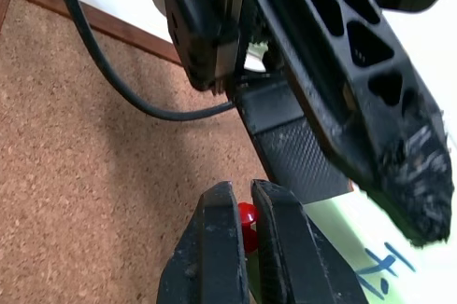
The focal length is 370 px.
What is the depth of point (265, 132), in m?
0.15
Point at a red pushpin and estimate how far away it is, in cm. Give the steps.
Location: (248, 214)
Endpoints: (247, 203), (253, 250)
Span in the image = sqrt((253 - 247)**2 + (250 - 203)**2) = 47 px
Actual span ~ 1.2 cm
Depth = focal length * actual span / span in the image = 370 * 1.2 / 47 = 9.4 cm
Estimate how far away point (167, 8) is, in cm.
13.0
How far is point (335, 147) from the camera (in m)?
0.09
